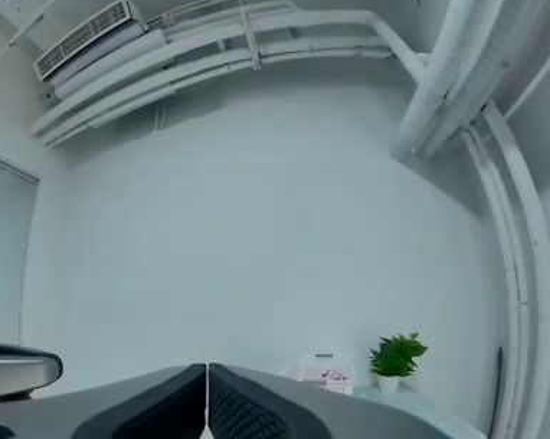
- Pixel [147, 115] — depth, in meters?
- 1.65 meters
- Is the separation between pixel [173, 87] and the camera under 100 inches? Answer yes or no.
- yes
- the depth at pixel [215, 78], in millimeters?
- 1723 millimeters
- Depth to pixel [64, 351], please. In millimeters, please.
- 957 millimeters
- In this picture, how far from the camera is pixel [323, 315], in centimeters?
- 109 centimeters
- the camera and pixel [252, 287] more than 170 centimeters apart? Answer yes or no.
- no
